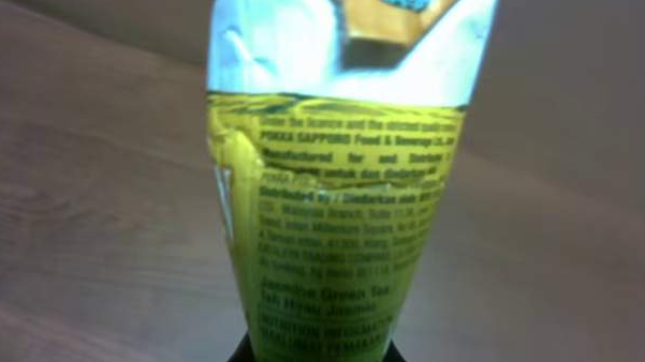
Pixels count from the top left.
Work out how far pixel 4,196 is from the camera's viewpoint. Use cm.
The camera is 40.1 cm from pixel 4,196.
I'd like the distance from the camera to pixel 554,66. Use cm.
38.5 cm from the camera.
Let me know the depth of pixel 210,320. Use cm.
Maybe 37.0 cm.
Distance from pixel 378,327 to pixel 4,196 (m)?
About 0.513 m apart.
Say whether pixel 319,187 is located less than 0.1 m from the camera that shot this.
yes
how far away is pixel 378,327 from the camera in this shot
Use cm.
That's 6.2 cm.
